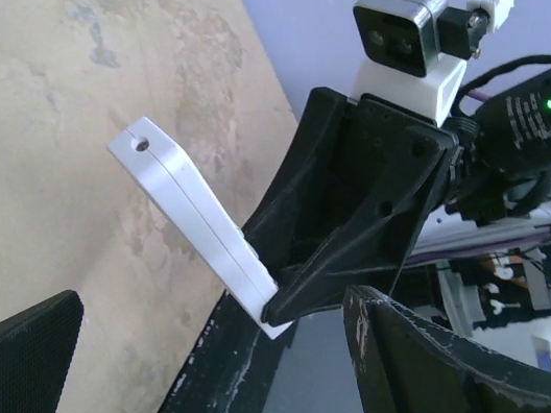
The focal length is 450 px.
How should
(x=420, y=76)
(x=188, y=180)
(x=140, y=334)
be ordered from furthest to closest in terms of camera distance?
(x=140, y=334) → (x=420, y=76) → (x=188, y=180)

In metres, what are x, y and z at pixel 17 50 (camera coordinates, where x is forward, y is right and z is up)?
(0.308, -0.184, 0.111)

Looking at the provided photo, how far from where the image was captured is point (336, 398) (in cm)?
60.7

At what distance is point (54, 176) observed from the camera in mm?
310

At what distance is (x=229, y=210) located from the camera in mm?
504

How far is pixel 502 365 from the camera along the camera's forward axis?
0.085 metres

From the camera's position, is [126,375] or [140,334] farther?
[140,334]

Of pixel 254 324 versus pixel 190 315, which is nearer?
pixel 190 315

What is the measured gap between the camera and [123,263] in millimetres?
346

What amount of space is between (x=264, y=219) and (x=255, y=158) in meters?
0.346

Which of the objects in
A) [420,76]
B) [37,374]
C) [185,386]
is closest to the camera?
[37,374]

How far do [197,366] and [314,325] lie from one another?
247mm

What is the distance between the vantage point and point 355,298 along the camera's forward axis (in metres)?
0.141

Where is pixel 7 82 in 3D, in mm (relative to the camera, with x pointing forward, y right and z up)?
(295, -183, 85)

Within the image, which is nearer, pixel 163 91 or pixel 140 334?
pixel 140 334

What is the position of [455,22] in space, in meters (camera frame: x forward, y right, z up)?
(0.219, 0.084, 0.086)

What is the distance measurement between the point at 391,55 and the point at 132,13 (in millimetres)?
298

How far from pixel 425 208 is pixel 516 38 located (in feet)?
1.769

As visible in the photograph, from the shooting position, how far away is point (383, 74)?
10.22 inches

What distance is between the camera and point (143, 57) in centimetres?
43.5

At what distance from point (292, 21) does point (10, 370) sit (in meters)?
0.711

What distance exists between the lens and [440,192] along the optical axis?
284 mm

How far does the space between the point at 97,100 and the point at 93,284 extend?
0.505ft
